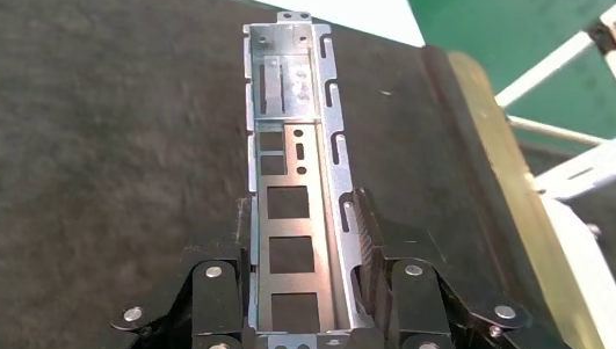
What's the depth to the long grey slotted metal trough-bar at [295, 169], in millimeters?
180 mm
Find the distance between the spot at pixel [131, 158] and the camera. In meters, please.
0.228 m
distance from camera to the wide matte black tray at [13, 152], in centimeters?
19.9 cm
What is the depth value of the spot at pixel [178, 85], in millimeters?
264 mm
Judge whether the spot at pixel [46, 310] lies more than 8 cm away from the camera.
yes
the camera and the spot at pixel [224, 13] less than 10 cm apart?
no
